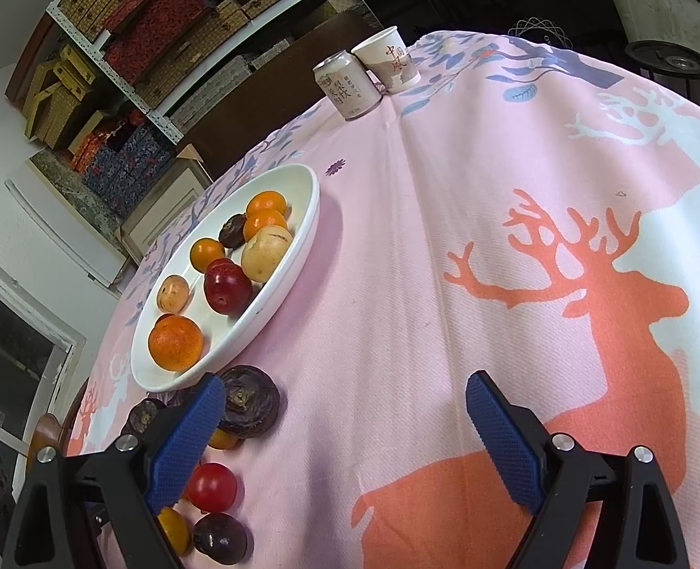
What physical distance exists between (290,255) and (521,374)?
14.4 centimetres

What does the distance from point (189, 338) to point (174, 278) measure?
4.67 inches

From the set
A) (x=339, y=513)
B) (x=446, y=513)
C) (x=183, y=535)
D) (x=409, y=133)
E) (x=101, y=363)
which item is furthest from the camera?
(x=101, y=363)

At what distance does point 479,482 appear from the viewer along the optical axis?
9.3 cm

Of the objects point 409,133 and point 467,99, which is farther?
point 409,133

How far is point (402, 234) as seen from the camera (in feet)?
0.664

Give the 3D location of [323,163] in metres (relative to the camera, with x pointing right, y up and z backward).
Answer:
(-0.030, 0.140, -0.357)

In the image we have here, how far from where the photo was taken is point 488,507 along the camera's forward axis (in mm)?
86

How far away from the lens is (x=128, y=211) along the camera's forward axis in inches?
54.29

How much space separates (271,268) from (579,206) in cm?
19.3

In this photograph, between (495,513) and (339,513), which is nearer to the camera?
(495,513)

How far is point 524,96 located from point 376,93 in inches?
9.25

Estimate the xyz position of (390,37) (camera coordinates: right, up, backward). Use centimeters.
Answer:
(5.2, 31.5, -32.3)

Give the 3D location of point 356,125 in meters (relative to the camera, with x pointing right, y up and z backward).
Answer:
(0.009, 0.204, -0.382)

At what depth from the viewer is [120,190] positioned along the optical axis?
129.8cm

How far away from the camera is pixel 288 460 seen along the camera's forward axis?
0.486 ft

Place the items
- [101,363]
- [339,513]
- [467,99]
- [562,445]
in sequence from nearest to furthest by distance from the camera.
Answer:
[562,445]
[339,513]
[467,99]
[101,363]

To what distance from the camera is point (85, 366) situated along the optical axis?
1019 millimetres

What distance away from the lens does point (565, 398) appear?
0.309ft

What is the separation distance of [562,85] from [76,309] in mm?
1679

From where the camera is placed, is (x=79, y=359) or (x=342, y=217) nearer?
(x=342, y=217)

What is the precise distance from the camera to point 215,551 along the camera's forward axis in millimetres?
109

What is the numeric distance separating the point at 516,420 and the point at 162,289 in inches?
13.58
